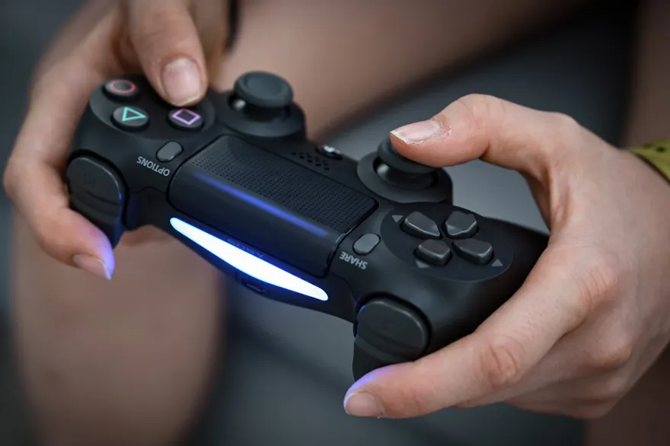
Checking: how far is the black game controller at (298, 212) from my camera right now in inches? Reply in plain English. Roughly 13.8 in.
what length is the black game controller at (298, 212)
(in inches) Reply in plain English. 5.8 in or so.
